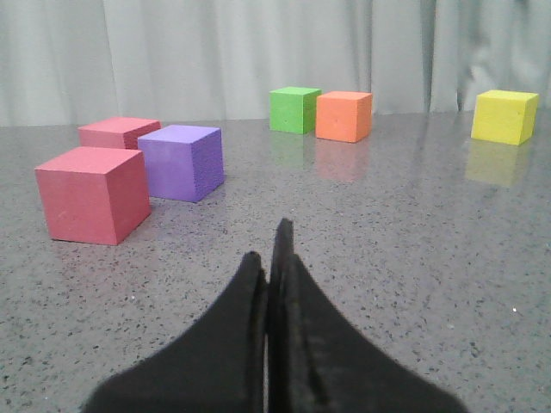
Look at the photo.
Which side of the yellow cube at 504,112, right or left from the camera's view, can a gripper come in from sideways with no risk of bumping the purple cube at 184,163?
Answer: right
To push the purple cube at 184,163 off the nearer of the photo's left and right edges, which side of it do I poke, left or right?
Answer: right
If the camera turned away from the yellow cube at 504,112 by mistake, from which edge of the view would the yellow cube at 504,112 leave, right or left?
Answer: right
